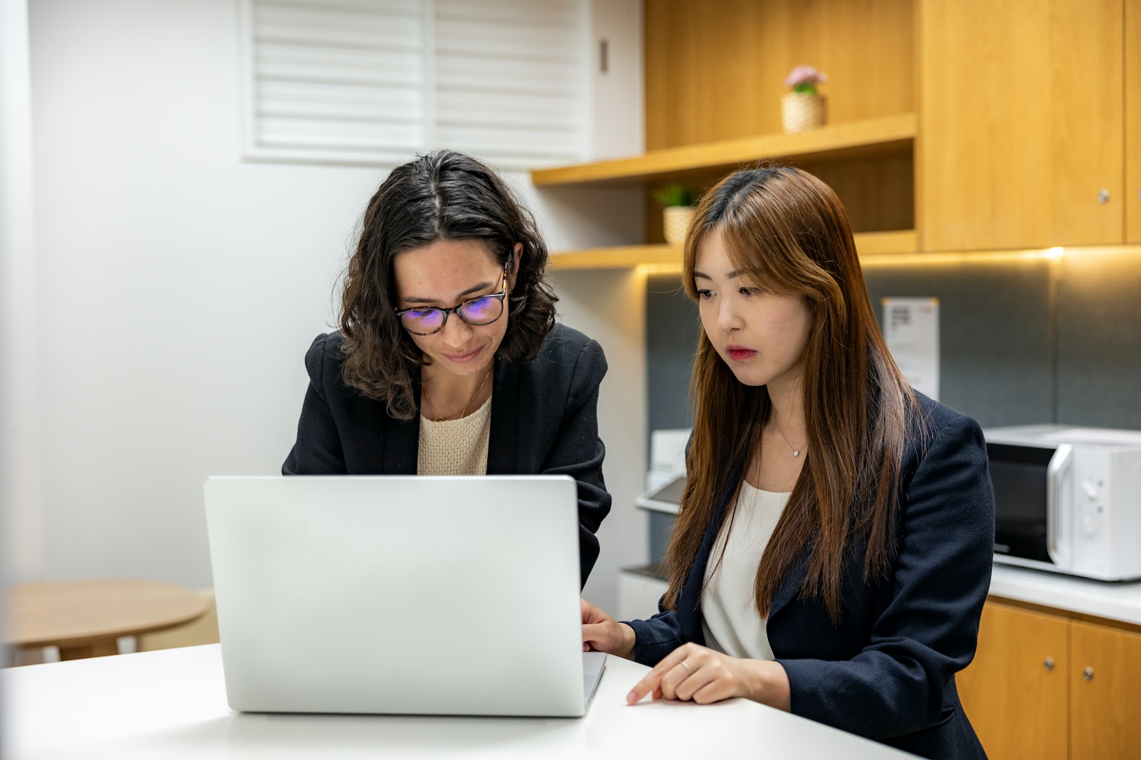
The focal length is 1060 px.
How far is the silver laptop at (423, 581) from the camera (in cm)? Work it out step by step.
Opposite edges: (215, 596), (579, 596)
Physical size ~ 35.3 cm
Apparent size = 579 - 215 = 364 px
Depth = focal length * physical size / apparent size = 1060 * 35.3 / 364 = 102.8 cm
